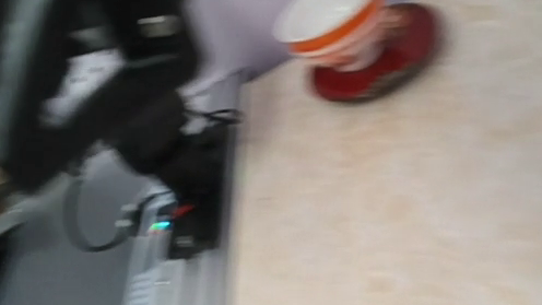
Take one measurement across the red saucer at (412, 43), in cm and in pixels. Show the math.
True size ~ 14.7 cm
Edges: (331, 99), (434, 13)
Size in the image = sqrt((434 - 331)**2 + (99 - 13)**2) = 134 px
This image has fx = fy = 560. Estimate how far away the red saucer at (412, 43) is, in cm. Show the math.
Distance = focal length * true size / size in the image = 560 * 14.7 / 134 = 61.4 cm
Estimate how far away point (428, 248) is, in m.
0.422
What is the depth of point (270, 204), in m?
0.551
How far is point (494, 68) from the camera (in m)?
0.506
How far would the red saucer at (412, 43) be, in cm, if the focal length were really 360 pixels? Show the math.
Distance = focal length * true size / size in the image = 360 * 14.7 / 134 = 39.5 cm
